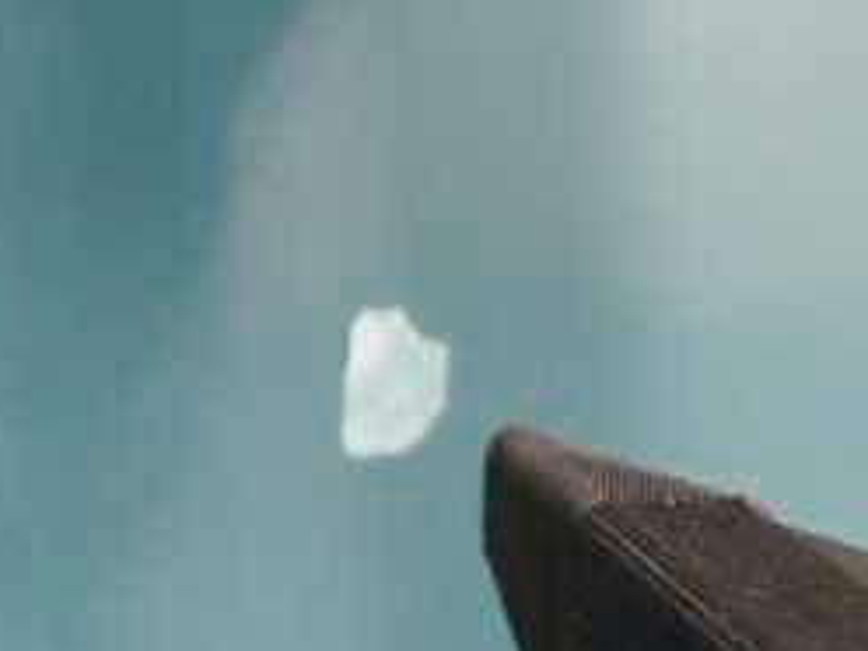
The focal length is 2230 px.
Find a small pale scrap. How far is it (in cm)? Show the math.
Position in the image: (390, 383)
Edge pixels: (390, 459), (402, 306)
Apparent size = √((402 − 390)² + (459 − 306)²) = 153 px
Physical size ≈ 1.9 cm
Distance from the camera = focal length × physical size / apparent size = 2230 × 1.9 / 153 = 27.7 cm
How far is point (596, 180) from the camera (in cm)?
27.6
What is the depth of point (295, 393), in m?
0.27
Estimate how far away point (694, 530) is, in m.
0.12
